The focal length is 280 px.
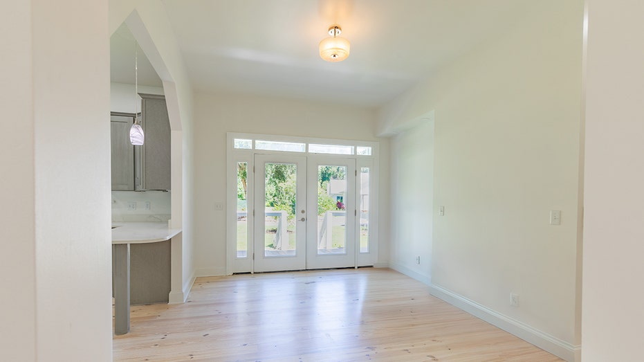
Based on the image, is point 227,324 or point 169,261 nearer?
point 227,324

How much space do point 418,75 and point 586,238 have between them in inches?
147

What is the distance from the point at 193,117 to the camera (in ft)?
14.4

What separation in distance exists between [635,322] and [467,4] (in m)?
2.72

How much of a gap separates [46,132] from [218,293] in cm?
364

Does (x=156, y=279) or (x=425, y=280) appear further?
(x=425, y=280)

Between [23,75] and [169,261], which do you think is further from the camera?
[169,261]

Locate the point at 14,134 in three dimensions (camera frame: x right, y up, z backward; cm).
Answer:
(-55, 8, -49)

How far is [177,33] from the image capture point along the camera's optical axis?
291cm

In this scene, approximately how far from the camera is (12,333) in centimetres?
49

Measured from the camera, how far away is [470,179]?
321 cm

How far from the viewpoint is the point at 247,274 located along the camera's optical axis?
15.0ft

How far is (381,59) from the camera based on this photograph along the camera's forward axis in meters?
3.44

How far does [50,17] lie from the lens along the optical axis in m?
0.55

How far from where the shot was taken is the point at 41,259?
0.52m

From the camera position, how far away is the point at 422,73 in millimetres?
3832

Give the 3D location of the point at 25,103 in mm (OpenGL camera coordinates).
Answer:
(-528, 138, -494)

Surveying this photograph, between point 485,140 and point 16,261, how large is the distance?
11.4 feet

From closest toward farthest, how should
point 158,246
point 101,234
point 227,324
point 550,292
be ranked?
point 101,234 < point 550,292 < point 227,324 < point 158,246

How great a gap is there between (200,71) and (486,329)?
457 centimetres

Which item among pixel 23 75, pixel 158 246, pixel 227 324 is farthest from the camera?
pixel 158 246

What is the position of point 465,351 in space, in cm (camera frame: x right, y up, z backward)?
(124, -147, -239)

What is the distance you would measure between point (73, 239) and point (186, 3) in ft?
8.46
